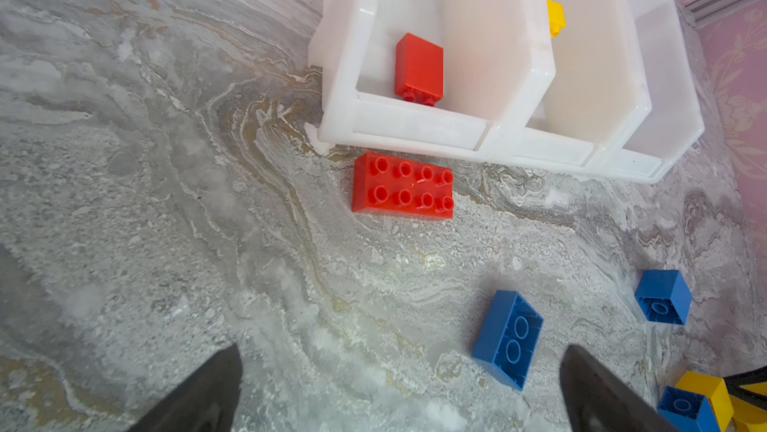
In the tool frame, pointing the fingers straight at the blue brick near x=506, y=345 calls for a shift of 70 millimetres right and 104 millimetres down.
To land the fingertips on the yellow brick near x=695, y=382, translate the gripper 307 millimetres right, 250 millimetres down and 154 millimetres forward.
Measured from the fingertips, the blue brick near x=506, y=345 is 152 millimetres away.
